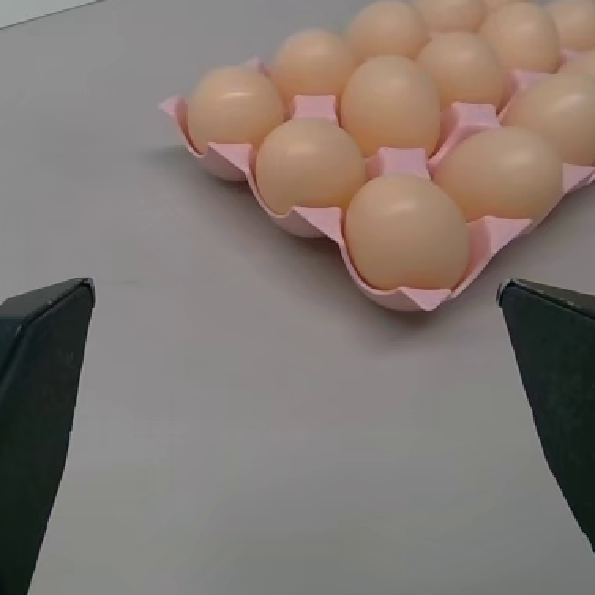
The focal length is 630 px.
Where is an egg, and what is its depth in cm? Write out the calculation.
Pixel: (404, 228)
Endpoints: (344, 232), (466, 232)
Size in pixels = 466 - 344 = 122 px
Actual size ≈ 3.8 cm
Distance from the camera = focal length · actual size / size in pixels = 630 · 3.8 / 122 = 19.6 cm
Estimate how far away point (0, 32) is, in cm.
32.5
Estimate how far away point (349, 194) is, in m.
0.21
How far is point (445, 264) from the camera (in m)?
0.19
